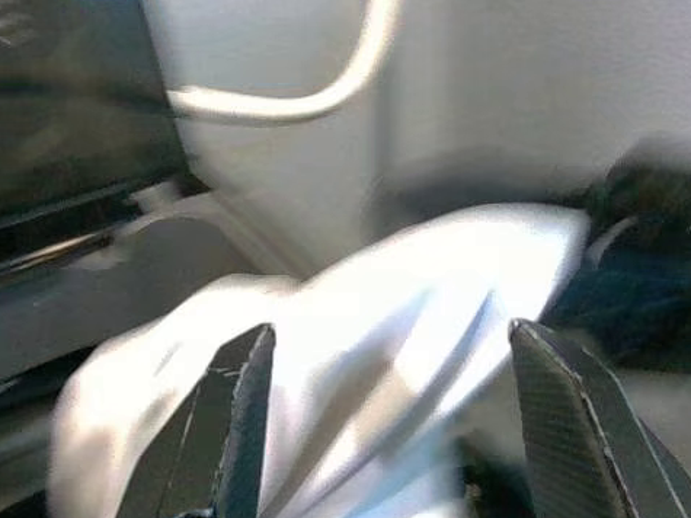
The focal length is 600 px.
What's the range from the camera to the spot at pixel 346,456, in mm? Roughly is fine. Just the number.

132

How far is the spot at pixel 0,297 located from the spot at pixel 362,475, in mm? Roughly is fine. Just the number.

309

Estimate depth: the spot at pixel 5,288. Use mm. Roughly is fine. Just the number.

359

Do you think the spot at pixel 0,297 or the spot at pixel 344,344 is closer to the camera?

spot at pixel 344,344

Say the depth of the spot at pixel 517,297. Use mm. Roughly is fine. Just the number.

134

